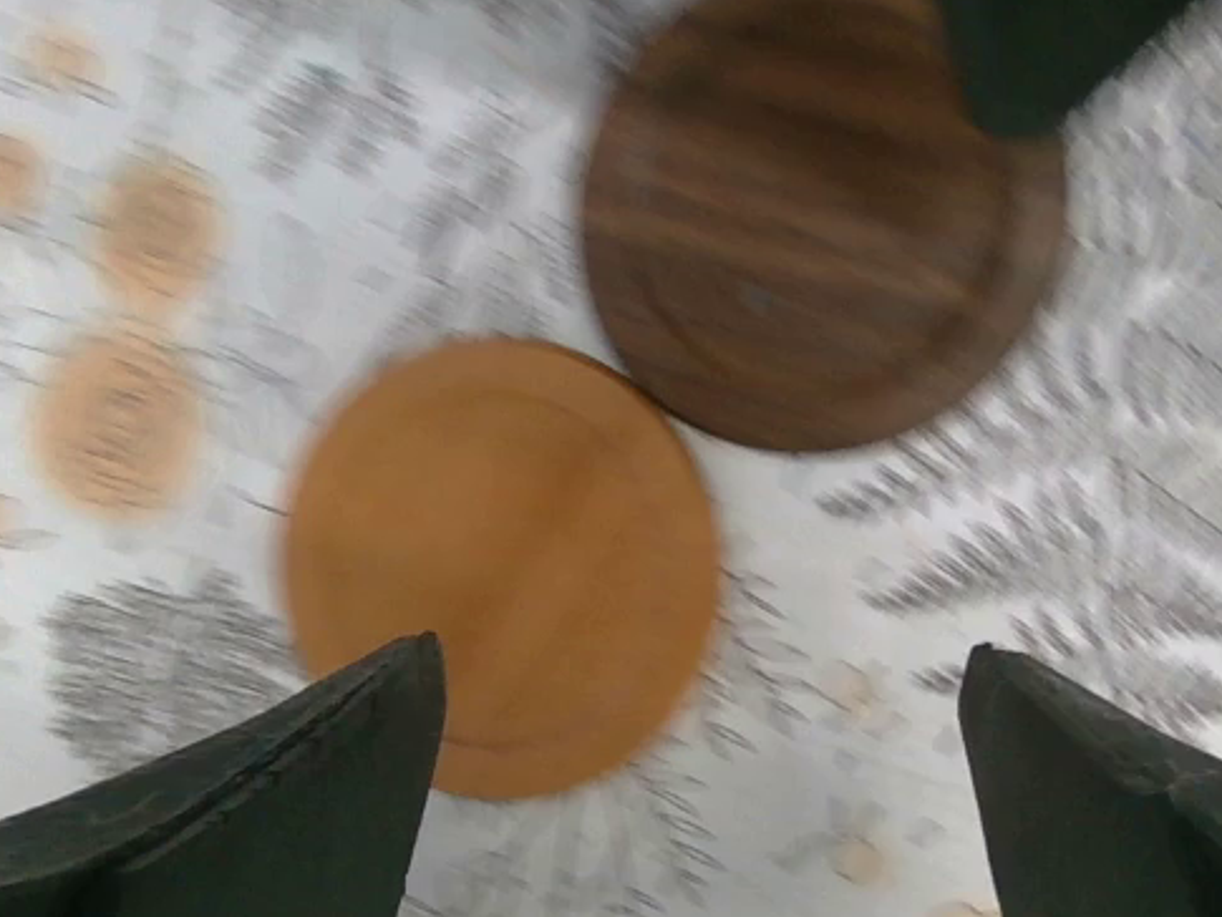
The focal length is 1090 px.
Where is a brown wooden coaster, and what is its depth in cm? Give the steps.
Pixel: (825, 227)
Edge pixels: (663, 34), (958, 397)
Apparent size = √((958 − 663)² + (397 − 34)²) = 468 px
True size ≈ 8.5 cm
Distance = focal length × true size ÷ apparent size = 1090 × 8.5 ÷ 468 = 19.8 cm
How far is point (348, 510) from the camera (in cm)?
21.4
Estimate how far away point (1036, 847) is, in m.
0.12
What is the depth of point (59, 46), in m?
0.22
